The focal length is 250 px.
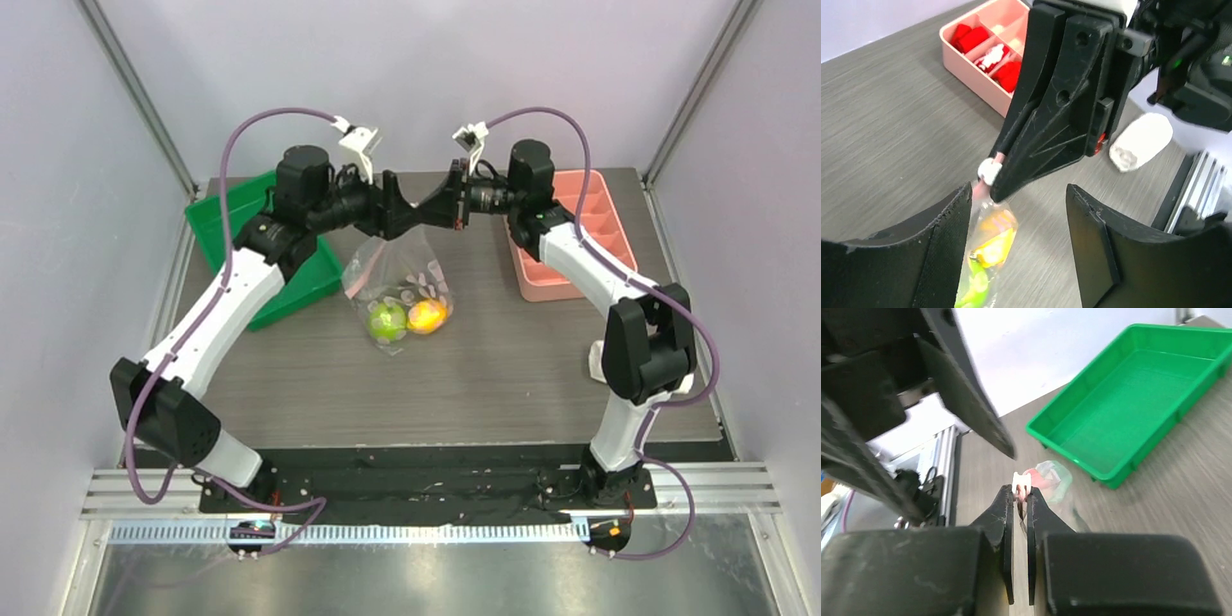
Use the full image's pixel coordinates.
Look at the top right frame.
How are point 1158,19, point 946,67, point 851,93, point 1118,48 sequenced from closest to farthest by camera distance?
1. point 1118,48
2. point 1158,19
3. point 851,93
4. point 946,67

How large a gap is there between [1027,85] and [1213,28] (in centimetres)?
14.0

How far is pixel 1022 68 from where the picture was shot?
164 mm

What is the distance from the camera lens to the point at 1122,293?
69mm

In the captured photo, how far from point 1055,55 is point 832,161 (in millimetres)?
424

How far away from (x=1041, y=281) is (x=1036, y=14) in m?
0.425

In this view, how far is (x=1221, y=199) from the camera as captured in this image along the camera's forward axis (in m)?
0.676

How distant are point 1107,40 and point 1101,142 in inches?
3.16

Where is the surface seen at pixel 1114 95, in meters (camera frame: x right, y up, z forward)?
(0.058, 0.040, 0.167)

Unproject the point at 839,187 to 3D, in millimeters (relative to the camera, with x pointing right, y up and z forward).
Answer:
(-298, -50, 396)

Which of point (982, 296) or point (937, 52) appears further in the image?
point (937, 52)

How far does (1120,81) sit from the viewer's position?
6.23 inches

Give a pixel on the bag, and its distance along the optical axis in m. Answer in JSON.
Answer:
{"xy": [989, 246], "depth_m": 0.382}

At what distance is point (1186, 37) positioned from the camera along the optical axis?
20.2 cm

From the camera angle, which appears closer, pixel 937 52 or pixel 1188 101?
pixel 1188 101

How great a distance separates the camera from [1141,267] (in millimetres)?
58

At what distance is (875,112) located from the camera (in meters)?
0.460

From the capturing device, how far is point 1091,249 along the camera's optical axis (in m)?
0.094
